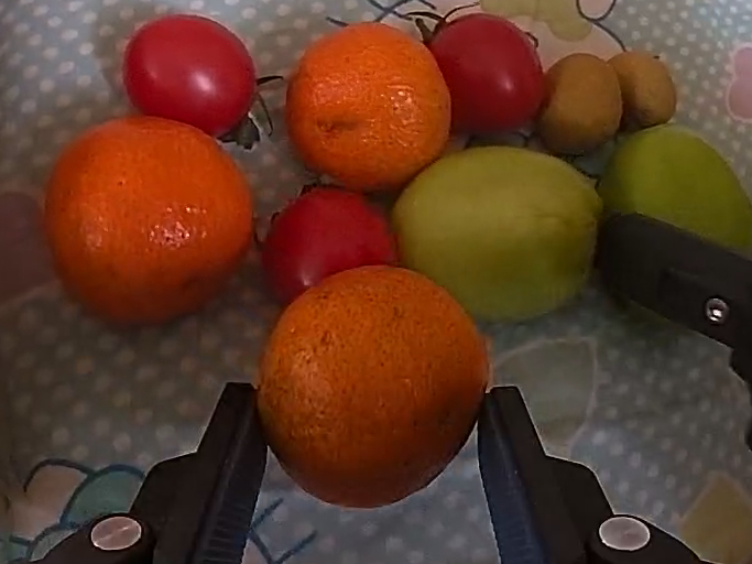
To pick up the orange at (377, 367), how wide is it across? Reply in plain English.
40mm or so.
How far would I have to move to get from the orange at (377, 367) to the green fruit at (499, 223) in a straight line? Reply in plain English.
52mm
From this vantage point, how far off is the green fruit at (499, 223)? Reply in plain English.
143mm, roughly.
